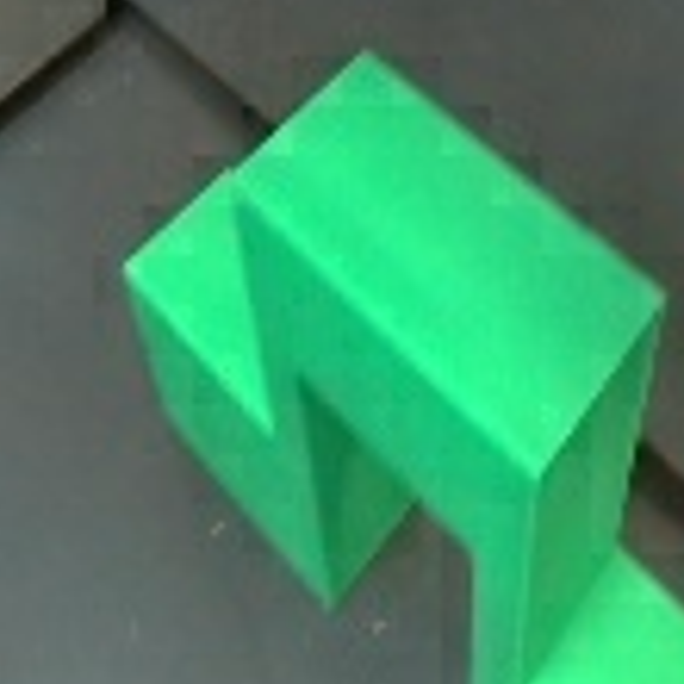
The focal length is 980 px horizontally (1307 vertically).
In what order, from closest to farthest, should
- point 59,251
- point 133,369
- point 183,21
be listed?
point 133,369 < point 59,251 < point 183,21

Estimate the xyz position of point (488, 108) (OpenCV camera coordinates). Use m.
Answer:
(0.038, -0.046, 0.250)

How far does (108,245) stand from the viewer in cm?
28.6

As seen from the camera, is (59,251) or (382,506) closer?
(382,506)

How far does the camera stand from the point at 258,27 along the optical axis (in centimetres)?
29.2

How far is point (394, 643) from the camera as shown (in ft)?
0.734

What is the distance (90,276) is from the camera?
28.1 cm

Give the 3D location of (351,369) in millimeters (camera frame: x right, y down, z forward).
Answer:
(2, 3, 152)

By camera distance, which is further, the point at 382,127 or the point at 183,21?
the point at 183,21

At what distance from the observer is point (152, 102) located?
0.311m

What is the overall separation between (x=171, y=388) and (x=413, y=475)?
0.099 m

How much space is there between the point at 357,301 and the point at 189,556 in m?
0.113

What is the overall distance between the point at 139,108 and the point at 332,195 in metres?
0.177

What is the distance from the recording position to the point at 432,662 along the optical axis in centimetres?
22.1

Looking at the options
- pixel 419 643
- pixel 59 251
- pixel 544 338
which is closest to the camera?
pixel 544 338

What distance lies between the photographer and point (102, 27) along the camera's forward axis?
0.330 m

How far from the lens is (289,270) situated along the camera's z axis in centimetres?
15.2

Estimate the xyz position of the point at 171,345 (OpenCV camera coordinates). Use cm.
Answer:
(-3.7, 0.0, 22.1)

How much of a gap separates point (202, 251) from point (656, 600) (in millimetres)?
111

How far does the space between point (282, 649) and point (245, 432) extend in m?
0.041

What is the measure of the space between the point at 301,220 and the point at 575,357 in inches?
1.72

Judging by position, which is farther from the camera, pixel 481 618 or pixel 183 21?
pixel 183 21

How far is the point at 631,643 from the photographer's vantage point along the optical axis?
171 millimetres
